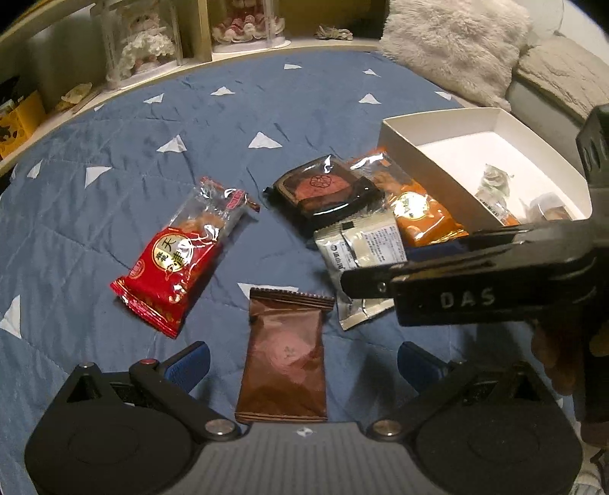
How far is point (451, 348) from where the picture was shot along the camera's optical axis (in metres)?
0.185

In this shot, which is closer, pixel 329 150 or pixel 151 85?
pixel 329 150

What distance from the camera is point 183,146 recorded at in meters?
0.277

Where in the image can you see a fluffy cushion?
[453, 42]

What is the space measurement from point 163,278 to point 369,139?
0.282 meters

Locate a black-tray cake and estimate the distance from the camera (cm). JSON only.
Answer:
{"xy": [327, 194], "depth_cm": 22.5}

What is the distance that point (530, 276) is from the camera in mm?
70

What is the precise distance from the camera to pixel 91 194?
0.229 meters

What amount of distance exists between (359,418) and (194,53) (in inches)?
26.31

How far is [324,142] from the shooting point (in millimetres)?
303

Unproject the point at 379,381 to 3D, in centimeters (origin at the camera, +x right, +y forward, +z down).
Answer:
(4.9, 17.2, 6.7)

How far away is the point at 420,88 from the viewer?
0.431m

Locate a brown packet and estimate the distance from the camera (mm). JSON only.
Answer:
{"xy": [286, 362], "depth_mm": 164}

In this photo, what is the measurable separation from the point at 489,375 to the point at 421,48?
0.682 meters

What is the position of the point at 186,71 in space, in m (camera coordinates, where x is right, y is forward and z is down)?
(-0.225, 0.405, -0.396)

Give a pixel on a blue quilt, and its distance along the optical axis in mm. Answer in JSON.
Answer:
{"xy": [114, 213], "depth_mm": 220}

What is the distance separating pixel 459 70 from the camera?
0.438 meters

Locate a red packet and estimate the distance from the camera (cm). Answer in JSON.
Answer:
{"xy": [171, 267], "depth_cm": 17.9}

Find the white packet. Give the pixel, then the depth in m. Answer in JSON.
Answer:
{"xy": [362, 240], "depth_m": 0.194}

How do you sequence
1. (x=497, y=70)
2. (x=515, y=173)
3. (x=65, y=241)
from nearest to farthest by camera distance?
(x=65, y=241), (x=515, y=173), (x=497, y=70)

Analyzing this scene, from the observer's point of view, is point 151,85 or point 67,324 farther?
point 151,85

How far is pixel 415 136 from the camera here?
1.025 feet
